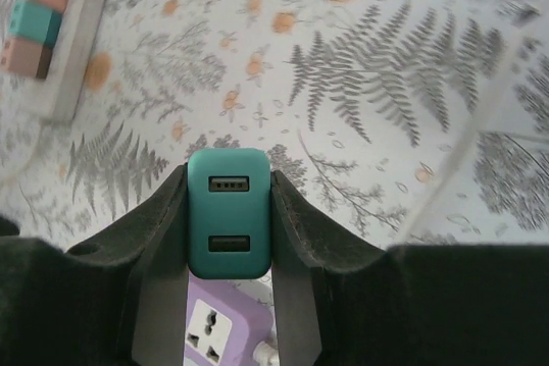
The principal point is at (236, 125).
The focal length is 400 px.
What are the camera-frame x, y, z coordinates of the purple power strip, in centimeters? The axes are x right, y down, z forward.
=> (-0.2, 15.3, 26.5)
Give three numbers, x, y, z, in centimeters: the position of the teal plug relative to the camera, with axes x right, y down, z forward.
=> (-0.2, 1.7, 12.3)
